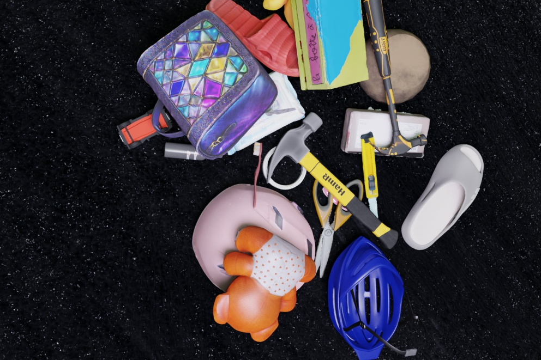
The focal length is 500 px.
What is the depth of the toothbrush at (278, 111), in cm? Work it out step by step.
Edges: (264, 113), (296, 109)
Physical size parallel to the image plane ~ 5.6 cm
Apparent size = sqrt((296 - 264)**2 + (113 - 109)**2) = 32 px
Distance from the camera = focal length * physical size / apparent size = 500 * 5.6 / 32 = 87.5 cm
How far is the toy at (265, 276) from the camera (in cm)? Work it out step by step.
Edges: (285, 240), (233, 328)
Physical size parallel to the image plane ~ 17.6 cm
Apparent size = sqrt((285 - 233)**2 + (328 - 240)**2) = 102 px
Distance from the camera = focal length * physical size / apparent size = 500 * 17.6 / 102 = 86.3 cm
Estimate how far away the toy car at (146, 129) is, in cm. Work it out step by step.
Edges: (120, 139), (167, 115)
Physical size parallel to the image plane ~ 10.1 cm
Apparent size = sqrt((167 - 120)**2 + (139 - 115)**2) = 53 px
Distance from the camera = focal length * physical size / apparent size = 500 * 10.1 / 53 = 95.3 cm
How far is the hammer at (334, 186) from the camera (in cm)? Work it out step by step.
Edges: (303, 119), (391, 248)
Physical size parallel to the image plane ~ 32.1 cm
Apparent size = sqrt((391 - 303)**2 + (248 - 119)**2) = 156 px
Distance from the camera = focal length * physical size / apparent size = 500 * 32.1 / 156 = 102.9 cm
